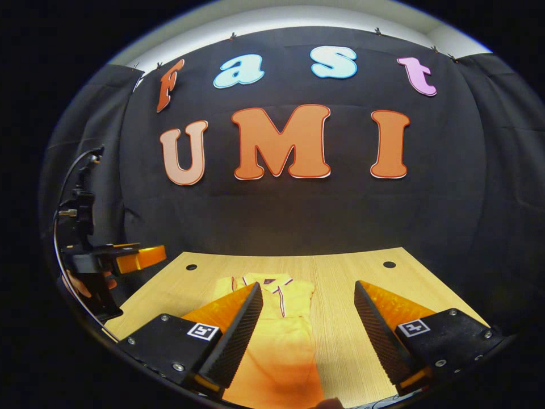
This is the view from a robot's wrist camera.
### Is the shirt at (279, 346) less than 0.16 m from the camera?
no

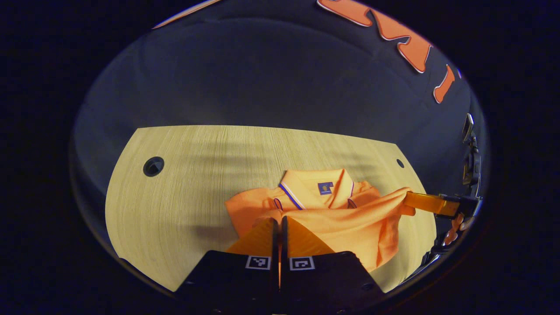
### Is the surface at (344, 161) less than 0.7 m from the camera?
yes

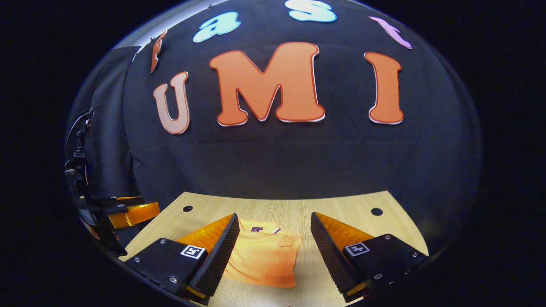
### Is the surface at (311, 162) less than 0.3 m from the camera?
no

